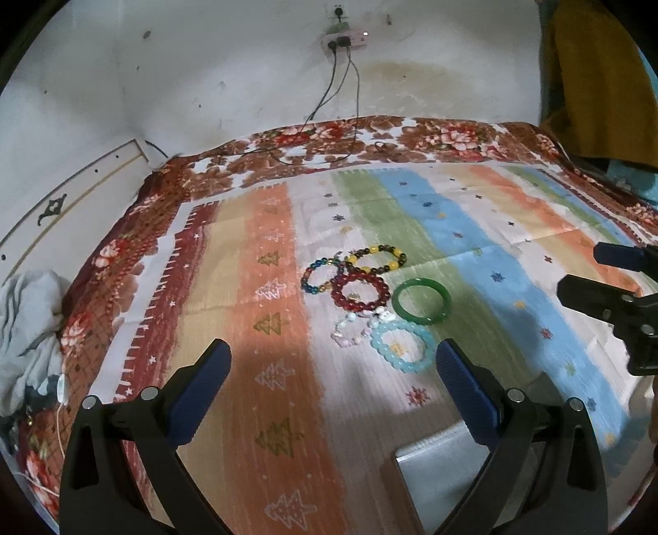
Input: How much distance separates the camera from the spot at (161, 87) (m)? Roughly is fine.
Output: 0.68 m
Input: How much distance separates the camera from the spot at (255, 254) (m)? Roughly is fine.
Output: 0.41 m
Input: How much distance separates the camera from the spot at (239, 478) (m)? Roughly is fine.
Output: 0.15 m
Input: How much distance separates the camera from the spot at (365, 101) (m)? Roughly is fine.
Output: 0.89 m
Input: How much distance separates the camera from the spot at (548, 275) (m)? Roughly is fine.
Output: 0.30 m
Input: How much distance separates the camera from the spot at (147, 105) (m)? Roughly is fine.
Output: 0.71 m
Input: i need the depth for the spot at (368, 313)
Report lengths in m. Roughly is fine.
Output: 0.29 m
